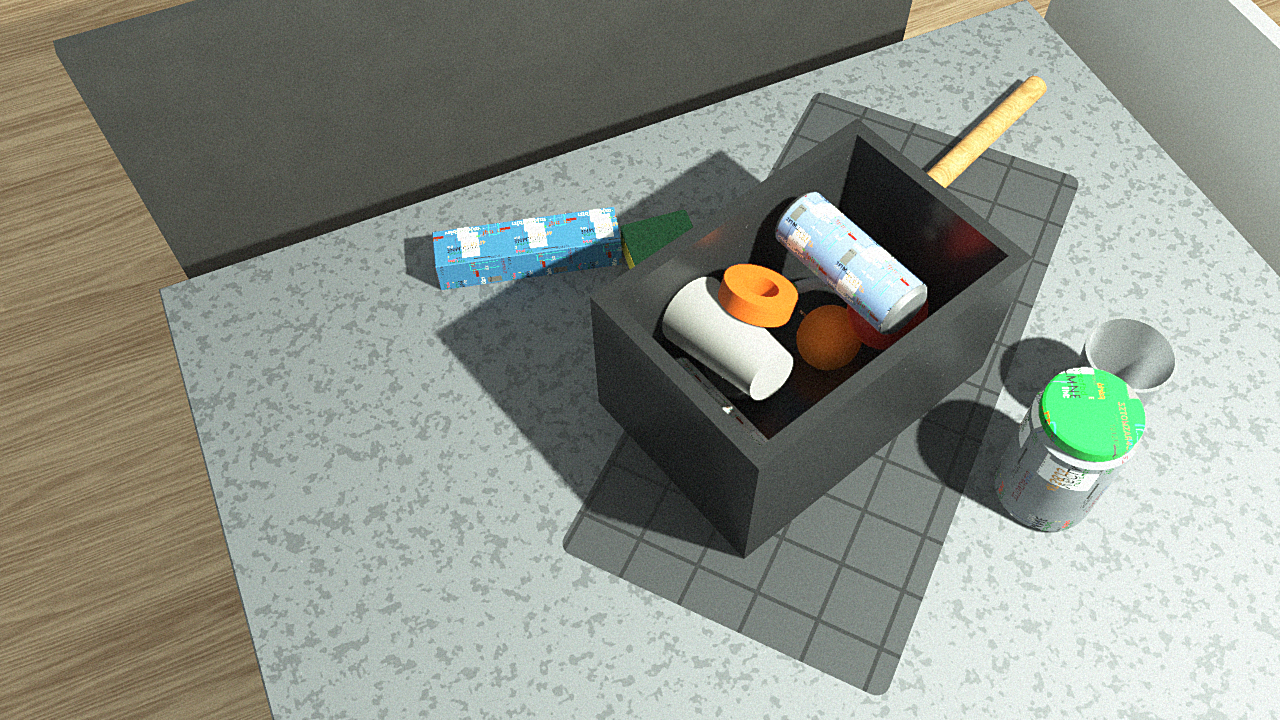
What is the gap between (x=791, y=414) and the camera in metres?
1.046

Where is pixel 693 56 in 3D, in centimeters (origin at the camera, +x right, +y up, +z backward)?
(7.0, 39.7, -149.9)

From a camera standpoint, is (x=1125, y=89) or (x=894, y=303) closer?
(x=894, y=303)

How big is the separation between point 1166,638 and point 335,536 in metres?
0.699

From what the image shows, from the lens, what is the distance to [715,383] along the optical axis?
1.025 metres

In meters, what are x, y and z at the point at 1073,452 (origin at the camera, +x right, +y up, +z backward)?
(0.331, -0.071, -0.875)

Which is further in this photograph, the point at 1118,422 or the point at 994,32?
the point at 994,32

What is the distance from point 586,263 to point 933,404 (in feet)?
1.176

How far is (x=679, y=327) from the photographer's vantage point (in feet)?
3.194

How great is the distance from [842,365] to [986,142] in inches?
12.89

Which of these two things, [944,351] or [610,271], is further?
[610,271]

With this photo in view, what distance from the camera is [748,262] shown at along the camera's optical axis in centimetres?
103.4

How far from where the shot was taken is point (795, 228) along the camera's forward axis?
96.6cm

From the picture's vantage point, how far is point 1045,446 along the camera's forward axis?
891mm

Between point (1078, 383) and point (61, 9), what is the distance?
2333mm

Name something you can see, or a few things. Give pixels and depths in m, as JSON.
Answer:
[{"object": "box", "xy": [527, 248], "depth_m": 1.105}]

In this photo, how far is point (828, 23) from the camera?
5.109 feet

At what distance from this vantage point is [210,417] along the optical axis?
3.462 feet
